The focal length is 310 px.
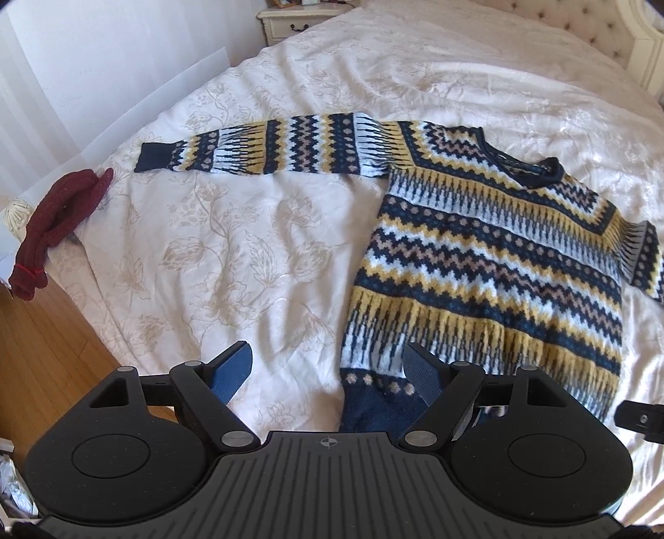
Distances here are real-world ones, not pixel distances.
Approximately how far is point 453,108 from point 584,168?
29.7 cm

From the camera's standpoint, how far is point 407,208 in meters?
0.396

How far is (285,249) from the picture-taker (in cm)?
38.5

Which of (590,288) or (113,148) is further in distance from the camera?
(113,148)

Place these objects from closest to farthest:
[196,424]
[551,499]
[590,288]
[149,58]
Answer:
[551,499] < [196,424] < [590,288] < [149,58]

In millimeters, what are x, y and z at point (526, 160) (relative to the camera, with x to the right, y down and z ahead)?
(353, -200, 460)

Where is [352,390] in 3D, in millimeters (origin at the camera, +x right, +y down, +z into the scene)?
(20, 119, 290)

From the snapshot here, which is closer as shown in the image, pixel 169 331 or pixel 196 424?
pixel 196 424

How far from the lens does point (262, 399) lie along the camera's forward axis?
303mm

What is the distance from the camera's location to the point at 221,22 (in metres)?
1.168

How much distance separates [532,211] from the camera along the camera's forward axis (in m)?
0.391

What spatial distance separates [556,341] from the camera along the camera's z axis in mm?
289

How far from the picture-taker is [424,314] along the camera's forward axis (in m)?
0.322

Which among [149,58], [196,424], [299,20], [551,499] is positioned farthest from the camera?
[299,20]

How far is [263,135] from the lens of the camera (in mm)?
466

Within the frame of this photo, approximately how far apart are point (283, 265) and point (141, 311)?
0.200m

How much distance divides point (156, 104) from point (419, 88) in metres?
1.152

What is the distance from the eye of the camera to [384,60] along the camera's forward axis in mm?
662

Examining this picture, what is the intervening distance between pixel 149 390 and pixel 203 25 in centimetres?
171.4

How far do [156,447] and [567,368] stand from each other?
1.268 ft

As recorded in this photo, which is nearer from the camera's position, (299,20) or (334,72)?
(334,72)

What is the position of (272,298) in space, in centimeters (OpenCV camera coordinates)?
(-6.7, 3.2, 34.5)

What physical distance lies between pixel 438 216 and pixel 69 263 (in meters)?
0.522
